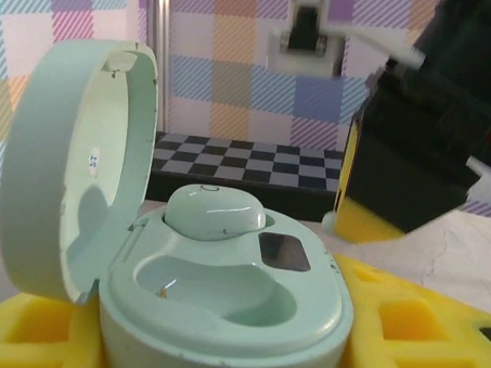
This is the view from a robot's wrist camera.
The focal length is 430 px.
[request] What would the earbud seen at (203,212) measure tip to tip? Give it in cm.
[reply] 1.9 cm
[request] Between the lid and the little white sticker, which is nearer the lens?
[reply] the lid
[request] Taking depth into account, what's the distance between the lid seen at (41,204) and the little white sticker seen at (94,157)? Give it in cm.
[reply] 2.8 cm
